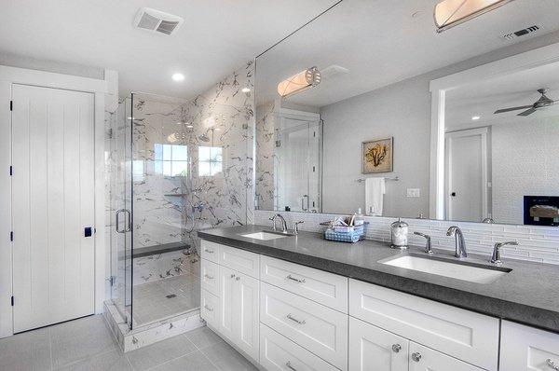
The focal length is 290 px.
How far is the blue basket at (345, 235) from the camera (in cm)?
184.3
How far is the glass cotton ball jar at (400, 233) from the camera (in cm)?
165.4
